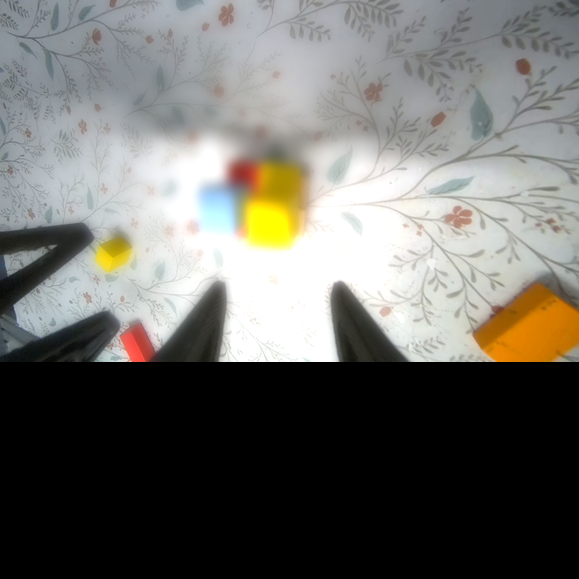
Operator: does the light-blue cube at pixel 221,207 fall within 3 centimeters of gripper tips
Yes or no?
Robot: no
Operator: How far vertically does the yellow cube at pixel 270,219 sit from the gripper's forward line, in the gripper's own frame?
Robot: Go 0.6 centimeters up.
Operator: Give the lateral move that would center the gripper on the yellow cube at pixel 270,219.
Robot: My estimate is 0.4 centimeters left.
